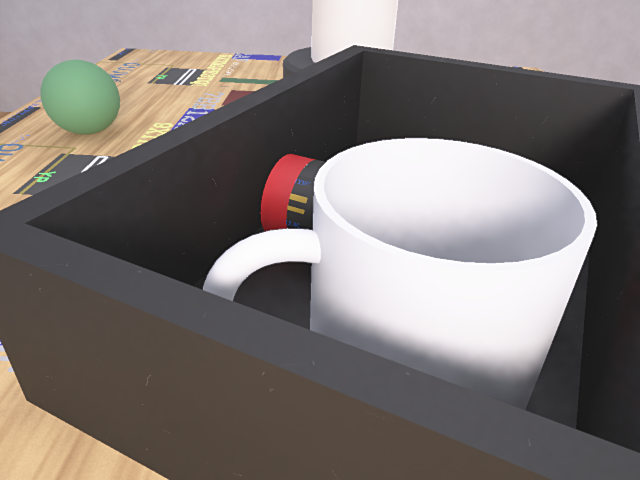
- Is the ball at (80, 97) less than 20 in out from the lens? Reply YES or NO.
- YES.
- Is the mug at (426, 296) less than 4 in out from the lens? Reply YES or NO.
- NO.
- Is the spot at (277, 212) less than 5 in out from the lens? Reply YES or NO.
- NO.
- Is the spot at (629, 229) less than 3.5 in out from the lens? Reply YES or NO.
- NO.
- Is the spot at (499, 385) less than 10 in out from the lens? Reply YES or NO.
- YES.
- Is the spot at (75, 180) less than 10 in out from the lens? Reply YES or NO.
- YES.
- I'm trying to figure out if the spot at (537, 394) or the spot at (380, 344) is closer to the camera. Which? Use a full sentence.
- For the spot at (537, 394) versus the spot at (380, 344), closer to the camera is the spot at (380, 344).
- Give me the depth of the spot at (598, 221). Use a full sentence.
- The camera is separated from the spot at (598, 221) by 11.1 in.
